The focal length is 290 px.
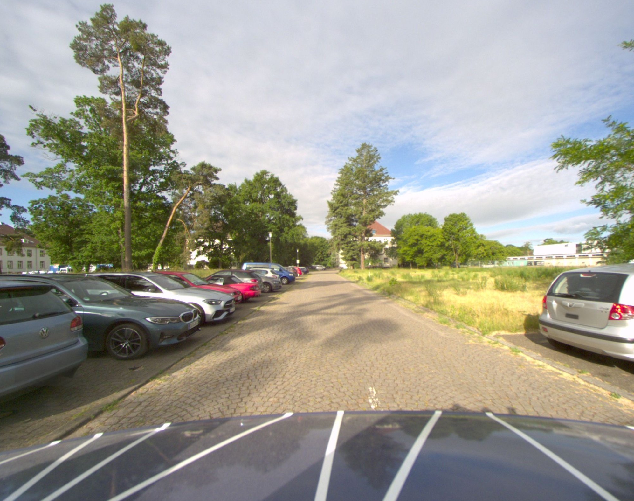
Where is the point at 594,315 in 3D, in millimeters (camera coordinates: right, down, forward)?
(3864, 896, 3657)

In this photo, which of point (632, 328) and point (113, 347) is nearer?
point (632, 328)

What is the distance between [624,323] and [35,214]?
81.1 metres

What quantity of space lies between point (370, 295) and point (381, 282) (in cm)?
613

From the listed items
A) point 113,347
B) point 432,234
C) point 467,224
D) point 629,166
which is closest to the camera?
point 113,347

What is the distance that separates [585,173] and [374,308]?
749cm

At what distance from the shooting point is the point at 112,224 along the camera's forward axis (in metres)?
46.4

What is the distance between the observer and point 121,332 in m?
5.44

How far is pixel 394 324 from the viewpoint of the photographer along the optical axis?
7705 millimetres

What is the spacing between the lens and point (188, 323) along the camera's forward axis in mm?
5960

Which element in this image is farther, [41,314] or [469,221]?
[469,221]

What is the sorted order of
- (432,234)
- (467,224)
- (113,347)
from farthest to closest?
(432,234) → (467,224) → (113,347)

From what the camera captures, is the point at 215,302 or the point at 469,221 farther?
the point at 469,221

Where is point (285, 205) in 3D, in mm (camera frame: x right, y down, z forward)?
(-7900, -11637, 77744)

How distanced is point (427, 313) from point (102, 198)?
5061 cm

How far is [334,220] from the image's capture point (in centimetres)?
6797

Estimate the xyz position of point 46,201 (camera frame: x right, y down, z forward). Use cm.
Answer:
(-5347, -949, 6326)

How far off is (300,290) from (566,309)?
16.7 m

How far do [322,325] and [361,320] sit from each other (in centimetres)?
128

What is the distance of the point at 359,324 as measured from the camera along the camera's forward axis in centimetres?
785

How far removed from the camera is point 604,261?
269 inches

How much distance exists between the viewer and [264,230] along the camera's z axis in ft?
238

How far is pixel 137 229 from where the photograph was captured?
4705cm
